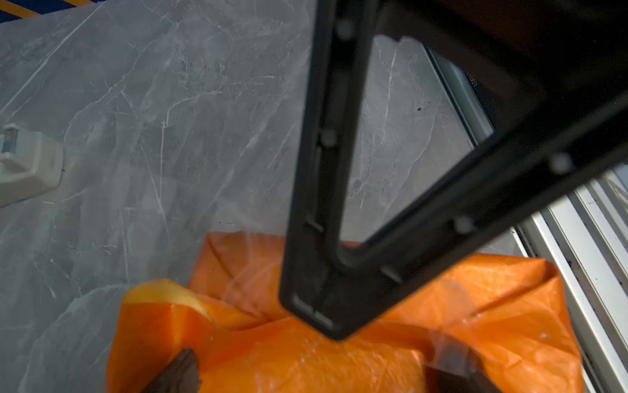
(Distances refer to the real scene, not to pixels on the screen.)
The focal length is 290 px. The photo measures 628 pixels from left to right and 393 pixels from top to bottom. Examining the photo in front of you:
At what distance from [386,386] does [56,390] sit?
0.268m

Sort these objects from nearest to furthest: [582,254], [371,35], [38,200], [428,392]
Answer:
1. [371,35]
2. [428,392]
3. [582,254]
4. [38,200]

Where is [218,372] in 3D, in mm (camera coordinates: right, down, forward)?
(-29, 50, 88)

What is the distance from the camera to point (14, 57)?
37.0 centimetres

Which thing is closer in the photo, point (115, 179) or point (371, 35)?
point (371, 35)

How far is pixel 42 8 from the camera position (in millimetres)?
453

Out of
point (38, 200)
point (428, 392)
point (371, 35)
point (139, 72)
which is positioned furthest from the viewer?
point (139, 72)

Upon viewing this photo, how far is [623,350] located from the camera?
202 millimetres

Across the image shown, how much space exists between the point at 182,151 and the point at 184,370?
25.1 cm

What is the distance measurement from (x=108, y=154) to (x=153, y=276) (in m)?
0.137

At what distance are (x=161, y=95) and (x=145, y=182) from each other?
0.337 ft

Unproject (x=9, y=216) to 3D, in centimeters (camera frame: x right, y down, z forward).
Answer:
(-28.9, 1.8, 28.3)

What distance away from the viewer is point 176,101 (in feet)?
1.058

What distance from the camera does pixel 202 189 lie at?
27.7 cm

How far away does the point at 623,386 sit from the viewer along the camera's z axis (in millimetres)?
193

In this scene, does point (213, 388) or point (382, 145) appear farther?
point (382, 145)

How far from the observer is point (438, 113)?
0.290m

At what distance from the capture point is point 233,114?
309mm

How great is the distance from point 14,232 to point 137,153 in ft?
0.408

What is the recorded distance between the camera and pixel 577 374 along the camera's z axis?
3.01 inches

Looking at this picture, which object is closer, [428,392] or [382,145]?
[428,392]

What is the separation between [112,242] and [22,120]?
0.196 meters

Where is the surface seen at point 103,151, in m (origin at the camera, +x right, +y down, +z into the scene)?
(-0.216, -0.043, 0.304)
